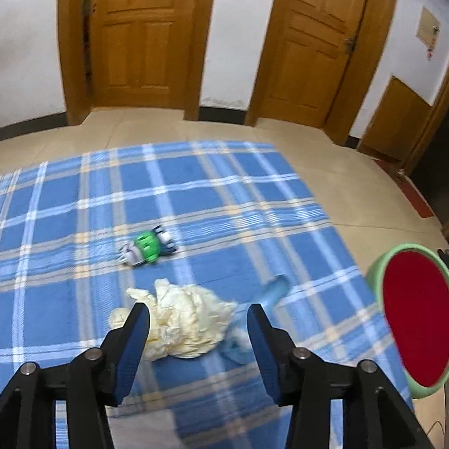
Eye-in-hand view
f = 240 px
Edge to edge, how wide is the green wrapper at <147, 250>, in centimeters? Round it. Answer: The real-world width of the green wrapper at <147, 250> is close to 3 centimeters.
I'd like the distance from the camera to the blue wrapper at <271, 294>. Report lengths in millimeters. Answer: The blue wrapper at <271, 294> appears at a camera distance of 175 millimeters.
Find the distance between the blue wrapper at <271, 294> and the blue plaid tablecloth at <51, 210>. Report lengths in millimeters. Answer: From the blue wrapper at <271, 294> to the blue plaid tablecloth at <51, 210> it is 238 millimeters.
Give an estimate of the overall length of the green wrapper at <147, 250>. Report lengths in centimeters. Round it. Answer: The span of the green wrapper at <147, 250> along its longest direction is 5 centimeters.
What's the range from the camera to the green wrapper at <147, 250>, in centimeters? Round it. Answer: Seen from the camera, the green wrapper at <147, 250> lies at a depth of 19 centimeters.
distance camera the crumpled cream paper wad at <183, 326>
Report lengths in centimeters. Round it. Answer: The depth of the crumpled cream paper wad at <183, 326> is 14 centimeters.
